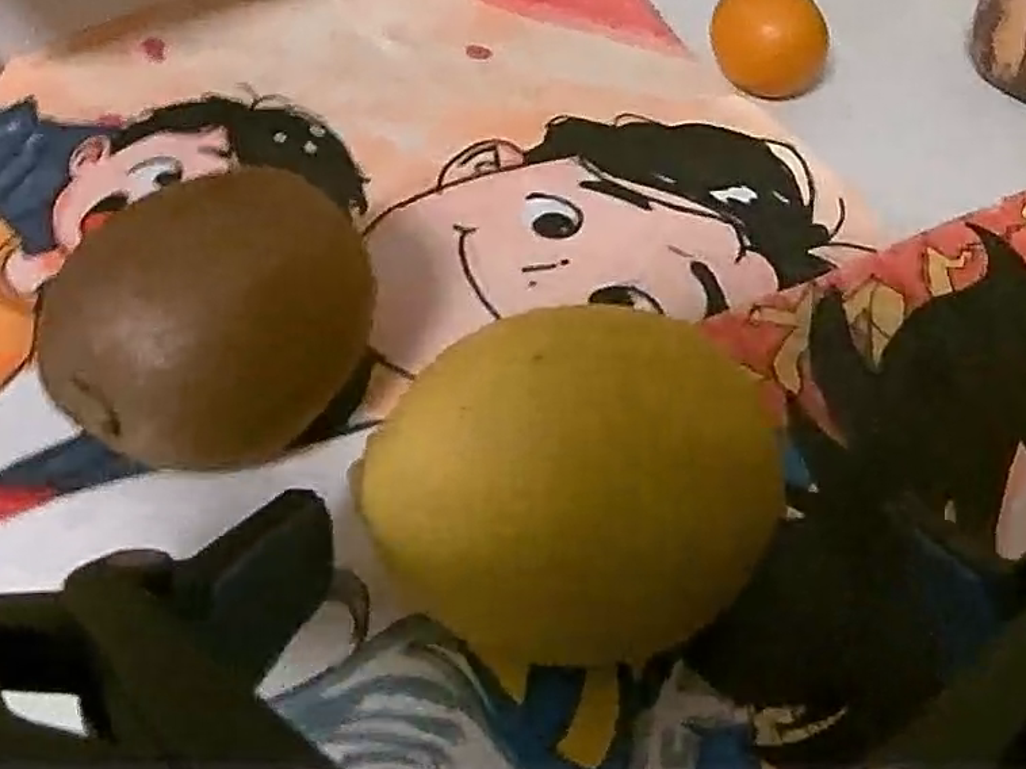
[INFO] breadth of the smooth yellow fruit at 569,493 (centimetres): 5.4
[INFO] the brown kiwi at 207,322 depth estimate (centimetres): 15.7
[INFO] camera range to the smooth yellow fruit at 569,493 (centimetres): 12.8
